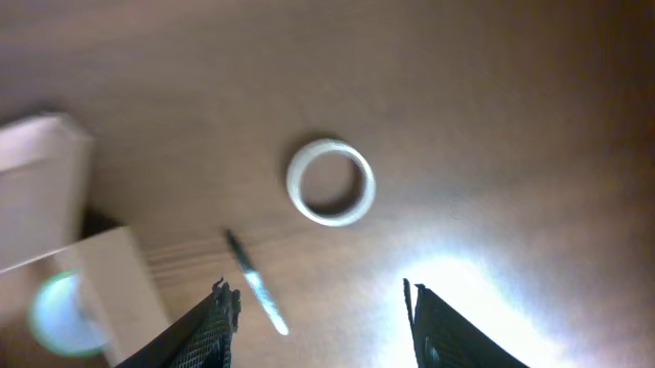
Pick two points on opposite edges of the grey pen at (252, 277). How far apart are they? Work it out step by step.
Physical span ≈ 14.1 cm
Edges: (227, 230), (284, 334)
Span in the image = sqrt((284 - 227)^2 + (334 - 230)^2) = 119 px
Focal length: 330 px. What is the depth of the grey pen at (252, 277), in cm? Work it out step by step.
Distance = focal length * physical span / span in the image = 330 * 14.1 / 119 = 39.1 cm
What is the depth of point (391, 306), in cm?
40.8
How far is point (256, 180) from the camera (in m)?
0.38
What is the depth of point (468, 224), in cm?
40.9
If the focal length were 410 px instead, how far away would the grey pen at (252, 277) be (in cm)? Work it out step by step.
Distance = focal length * physical span / span in the image = 410 * 14.1 / 119 = 48.6 cm
